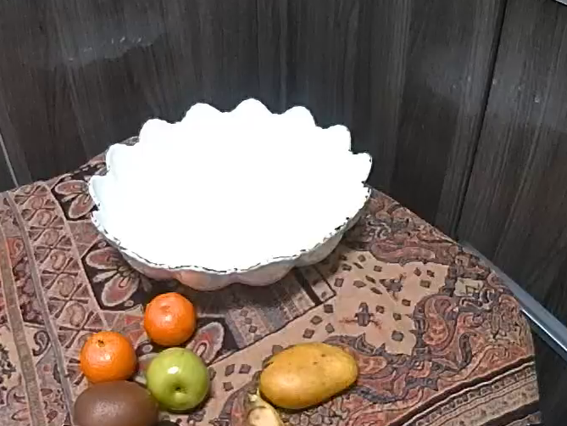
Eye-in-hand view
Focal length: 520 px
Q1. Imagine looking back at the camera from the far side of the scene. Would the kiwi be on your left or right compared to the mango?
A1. right

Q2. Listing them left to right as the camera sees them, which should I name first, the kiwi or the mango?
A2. the kiwi

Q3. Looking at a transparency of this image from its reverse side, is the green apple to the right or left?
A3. right

